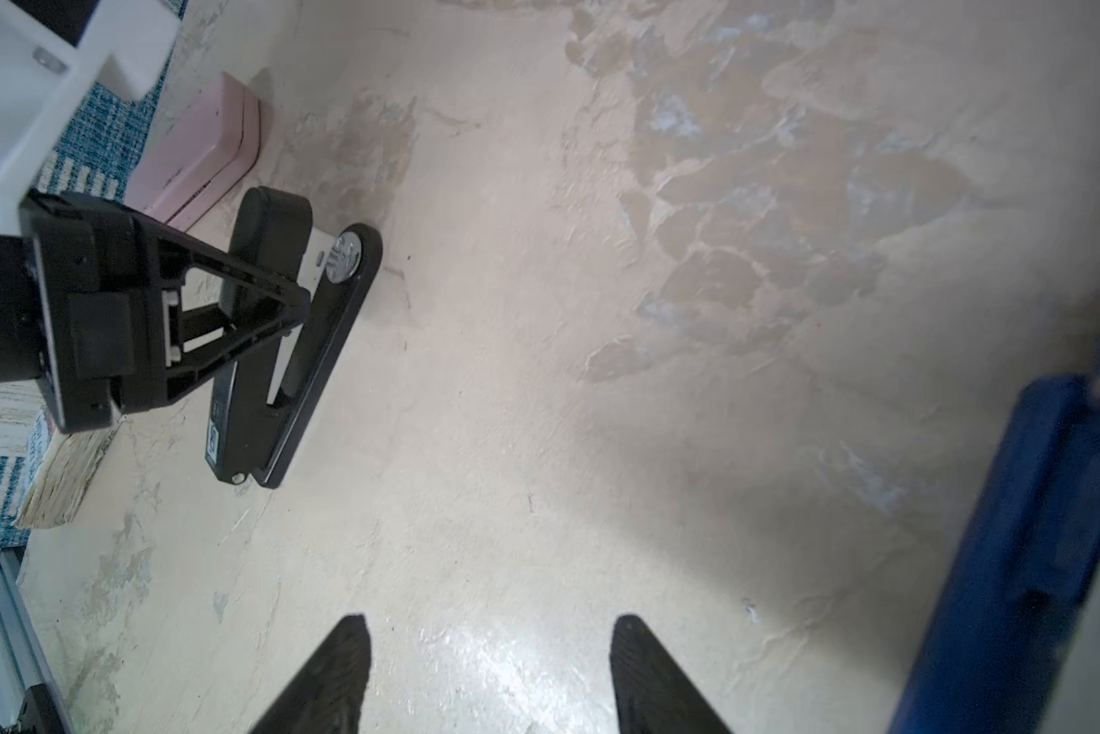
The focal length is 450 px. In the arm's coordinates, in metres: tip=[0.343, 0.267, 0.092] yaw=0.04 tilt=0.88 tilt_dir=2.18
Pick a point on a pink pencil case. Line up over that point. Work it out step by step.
Pink pencil case: pixel (190, 169)
Going straight down, the gripper lands at: (603, 591)
Offset right in the picture ≈ -0.286 m
Offset up in the picture ≈ 0.257 m
Picture right, in the arm's axes = (cos(yaw), sin(yaw)) = (cos(0.04), sin(0.04)) = (0.999, 0.040)
Picture up, in the arm's axes = (-sin(yaw), cos(yaw)) = (-0.040, 0.999)
Move = offset right × picture right + offset up × picture up = -0.286 × (0.999, 0.040) + 0.257 × (-0.040, 0.999) = (-0.296, 0.245) m
Goal = tip + move = (0.343, 0.267) + (-0.296, 0.245) = (0.047, 0.512) m
Distance to move = √((-0.296)² + 0.245²) = 0.384 m
Already lined up (within 0.02 m)? 0.384 ≥ 0.02, so no
